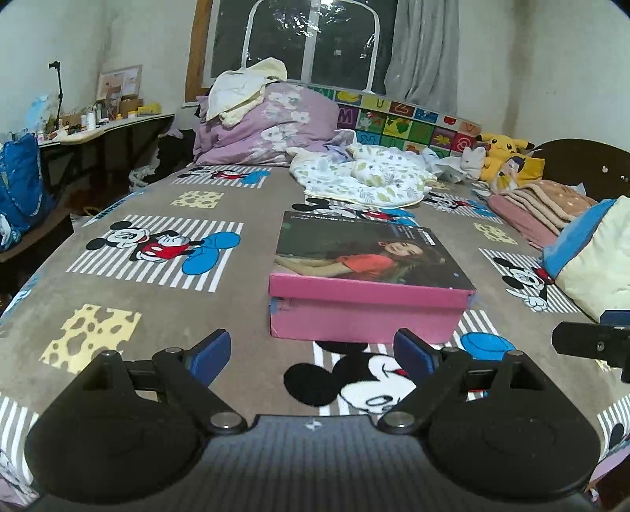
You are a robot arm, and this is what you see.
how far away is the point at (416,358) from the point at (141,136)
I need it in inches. 86.2
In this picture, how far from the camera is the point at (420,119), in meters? 1.684
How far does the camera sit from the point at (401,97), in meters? 1.599
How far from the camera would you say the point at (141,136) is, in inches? 65.6
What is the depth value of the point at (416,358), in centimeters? 11.1
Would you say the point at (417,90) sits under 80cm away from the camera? No
